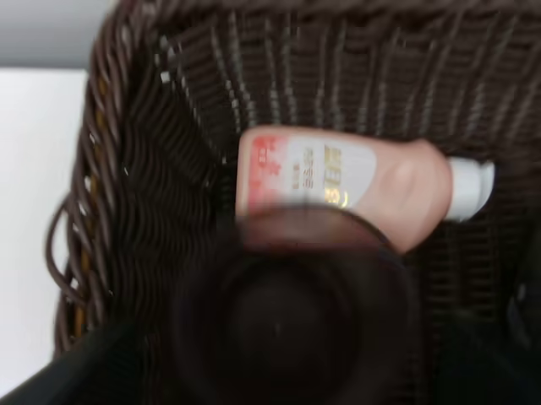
Straight-line distance, the pink tube at (338, 180) to pixel (209, 146)?
A: 8.1 cm B: 17.0 cm C: 3.8 cm D: 35.8 cm
-> A
From where the camera is, is pixel (412, 180) the more distant one compared to pixel (512, 294)?
A: No B: Yes
-> A
What's the depth to the pink tube at (338, 180)?
A: 20.4 cm B: 42.5 cm C: 9.7 cm D: 88.8 cm
-> A
Of pixel (243, 35) and pixel (500, 245), which is a longer way from the camera?
A: pixel (500, 245) B: pixel (243, 35)
-> A
